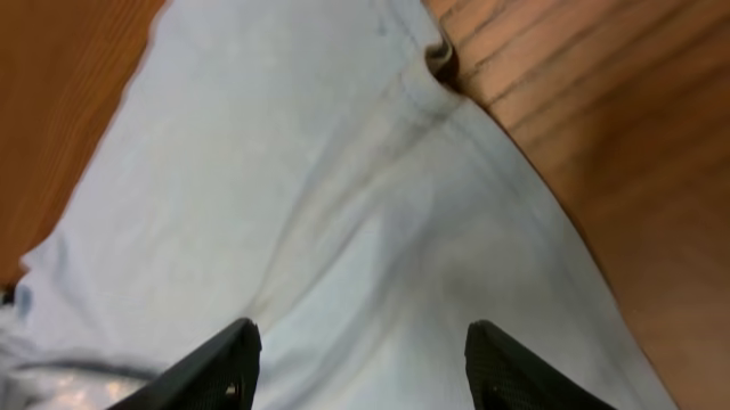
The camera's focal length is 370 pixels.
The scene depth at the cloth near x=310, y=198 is 16.6 centimetres.
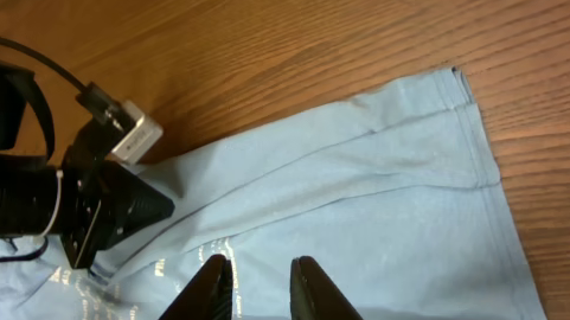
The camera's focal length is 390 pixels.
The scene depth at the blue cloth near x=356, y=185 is 33.5 centimetres.
